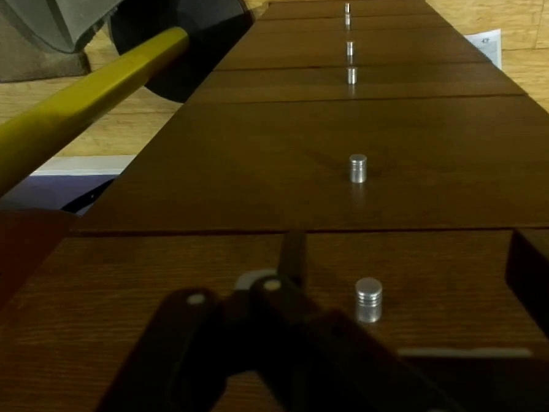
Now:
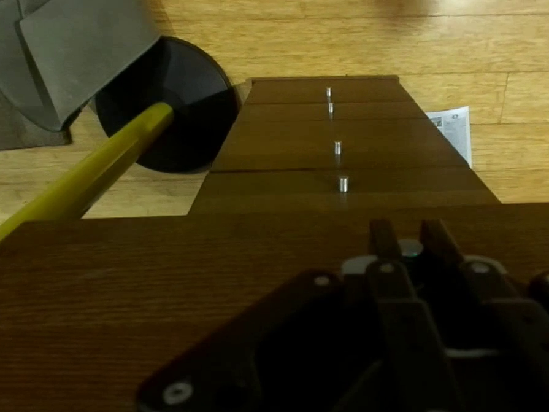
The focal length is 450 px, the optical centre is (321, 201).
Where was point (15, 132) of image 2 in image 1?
[35, 62]
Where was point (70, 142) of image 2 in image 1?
[88, 71]
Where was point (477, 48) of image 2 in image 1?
out of view
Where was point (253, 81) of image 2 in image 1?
[269, 3]
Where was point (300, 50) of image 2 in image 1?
out of view
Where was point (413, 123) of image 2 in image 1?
[435, 31]
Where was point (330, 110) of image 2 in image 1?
[347, 22]
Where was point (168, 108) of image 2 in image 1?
[183, 33]
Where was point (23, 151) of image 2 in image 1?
[45, 83]
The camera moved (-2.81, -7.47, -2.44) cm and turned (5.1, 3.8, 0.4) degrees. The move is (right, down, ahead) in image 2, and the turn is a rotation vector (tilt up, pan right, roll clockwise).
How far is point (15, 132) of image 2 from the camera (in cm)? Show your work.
Same point in image 1: (35, 62)
Lens distortion: small
Without the rotation = (35, 62) rotated by (-5.1, -3.8, -0.4) degrees = (-2, 102)
Shift in y = 102 - 132 = -30 px
Pixels from centre = 102 - 201 = -99 px
Depth = (focal length * move down - pixels from centre * move ahead) / shift = (450 * (-7.47) - (-99) * (-2.44)) / (-30) = (-3361.5 - 241.56) / (-30) = -3603.06 / (-30) = 120.1 cm
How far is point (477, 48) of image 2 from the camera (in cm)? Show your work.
Same point in image 1: out of view, so can't triangulate
Estimated depth ~ 113.2 cm
